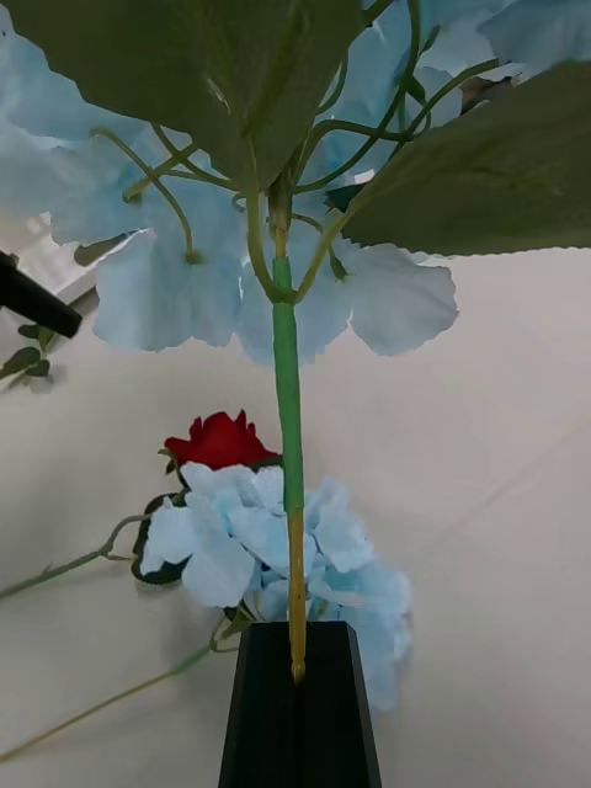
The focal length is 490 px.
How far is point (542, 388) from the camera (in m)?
0.352
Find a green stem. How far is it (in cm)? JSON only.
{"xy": [105, 550], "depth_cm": 37.3}
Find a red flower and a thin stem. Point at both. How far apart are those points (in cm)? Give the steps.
Red flower: at (216, 441), depth ≈ 34.0 cm
Thin stem: at (191, 660), depth ≈ 31.7 cm
Difference in the image plane ≈ 14.3 cm
Depth difference = 34.0 − 31.7 = 2.3 cm
Straight-line distance = √(difference in the image plane² + depth difference²) = √(14.3² + 2.3²) = 14.5 cm
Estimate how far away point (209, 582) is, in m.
0.249
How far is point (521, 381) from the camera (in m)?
0.360
